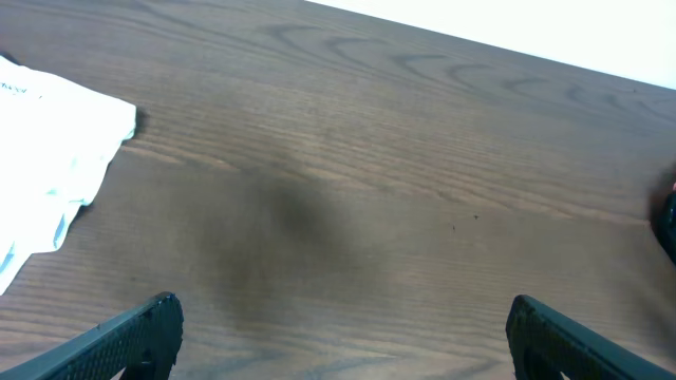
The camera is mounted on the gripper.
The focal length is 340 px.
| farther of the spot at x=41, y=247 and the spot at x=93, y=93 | spot at x=93, y=93 |
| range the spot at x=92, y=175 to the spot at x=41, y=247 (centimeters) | 8 |
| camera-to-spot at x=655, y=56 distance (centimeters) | 65 |
